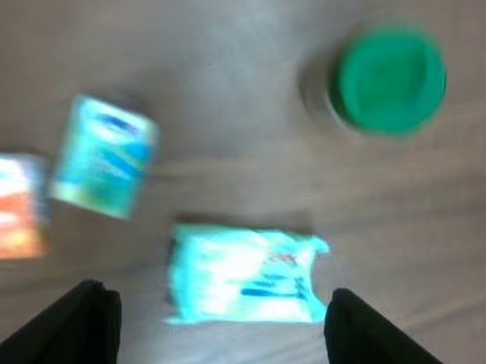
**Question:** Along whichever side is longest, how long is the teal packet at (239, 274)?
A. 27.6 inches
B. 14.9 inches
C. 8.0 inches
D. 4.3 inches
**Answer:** D.

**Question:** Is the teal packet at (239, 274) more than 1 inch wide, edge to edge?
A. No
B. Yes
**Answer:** B.

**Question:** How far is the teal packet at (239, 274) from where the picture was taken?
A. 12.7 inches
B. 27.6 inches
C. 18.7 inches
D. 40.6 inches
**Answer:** A.

